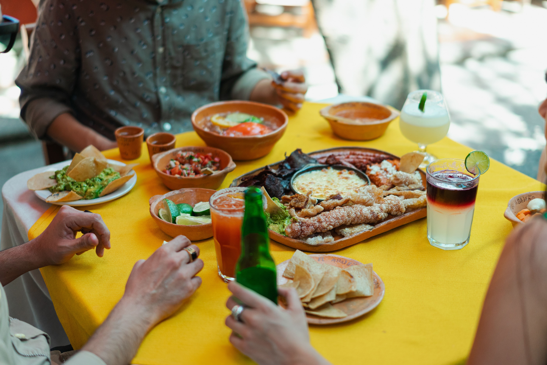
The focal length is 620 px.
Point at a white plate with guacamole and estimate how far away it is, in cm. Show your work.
Position in the image: (89, 201)
Opposite edges: (34, 191), (134, 185)
Span in pixels = √((134 - 34)² + (191 - 185)²) = 100 px
Real span ≈ 18.9 cm
Distance = focal length × real span / span in pixels = 620 × 18.9 / 100 = 117.2 cm
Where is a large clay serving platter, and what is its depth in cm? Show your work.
Position in the image: (341, 239)
Opposite edges: (231, 186), (426, 211)
Span in pixels = √((426 - 231)² + (211 - 186)²) = 197 px
Real span ≈ 33.1 cm
Distance = focal length × real span / span in pixels = 620 × 33.1 / 197 = 104.2 cm
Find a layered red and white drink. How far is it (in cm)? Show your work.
Position in the image: (449, 202)
Opposite edges: (449, 248), (450, 159)
Span in pixels = √((450 - 449)² + (248 - 159)²) = 89 px
Real span ≈ 14.7 cm
Distance = focal length × real span / span in pixels = 620 × 14.7 / 89 = 102.4 cm
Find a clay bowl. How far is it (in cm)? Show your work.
Position in the image: (241, 143)
Opposite edges: (192, 123), (284, 132)
Span in pixels = √((284 - 192)² + (132 - 123)²) = 92 px
Real span ≈ 19.9 cm
Distance = focal length × real span / span in pixels = 620 × 19.9 / 92 = 134.1 cm
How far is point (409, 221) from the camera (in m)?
1.090
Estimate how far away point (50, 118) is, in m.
1.586
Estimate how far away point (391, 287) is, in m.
0.936
